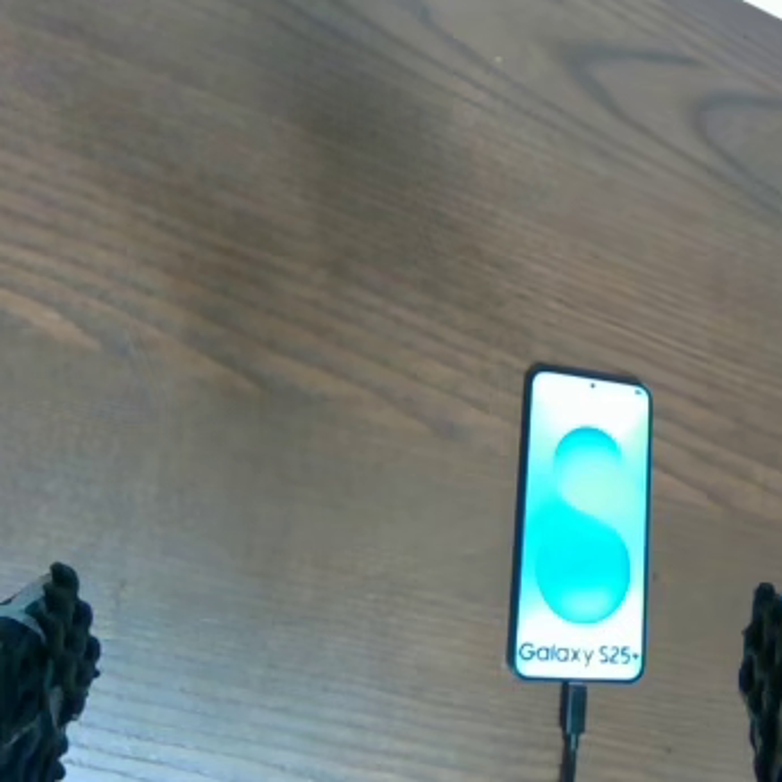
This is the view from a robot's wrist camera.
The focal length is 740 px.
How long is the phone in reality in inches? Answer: 6.2
